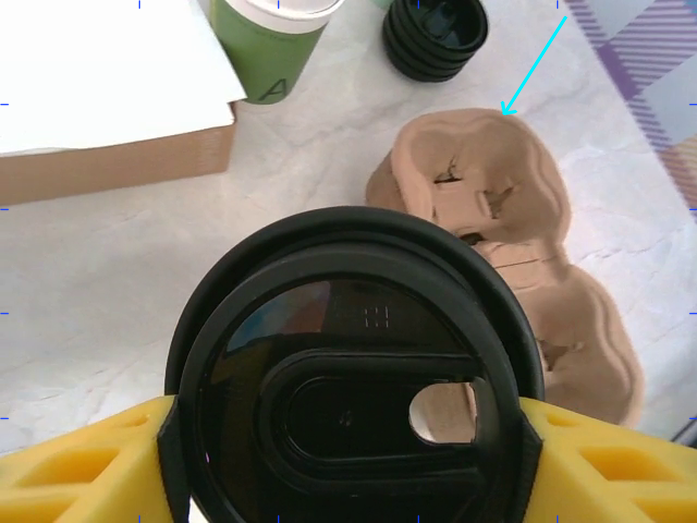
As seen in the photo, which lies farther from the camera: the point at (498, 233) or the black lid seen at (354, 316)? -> The point at (498, 233).
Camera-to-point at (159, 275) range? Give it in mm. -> 277 mm.
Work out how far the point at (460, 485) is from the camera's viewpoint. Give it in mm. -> 83 mm.
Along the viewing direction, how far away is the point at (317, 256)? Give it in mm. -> 84 mm.
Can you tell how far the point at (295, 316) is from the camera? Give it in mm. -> 86 mm.
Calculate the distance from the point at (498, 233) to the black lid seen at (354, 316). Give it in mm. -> 236 mm.
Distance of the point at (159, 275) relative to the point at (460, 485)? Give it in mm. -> 243 mm.
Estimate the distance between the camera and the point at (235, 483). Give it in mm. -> 88 mm.
